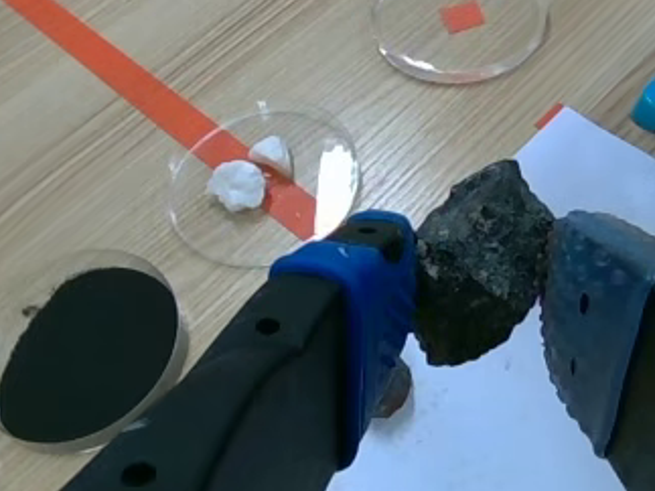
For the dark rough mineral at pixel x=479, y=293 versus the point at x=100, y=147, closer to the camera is the dark rough mineral at pixel x=479, y=293.
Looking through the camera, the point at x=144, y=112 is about 399mm away.
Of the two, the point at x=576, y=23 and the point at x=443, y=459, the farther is the point at x=576, y=23.
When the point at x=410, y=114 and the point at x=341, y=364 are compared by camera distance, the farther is the point at x=410, y=114.
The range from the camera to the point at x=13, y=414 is 318mm.
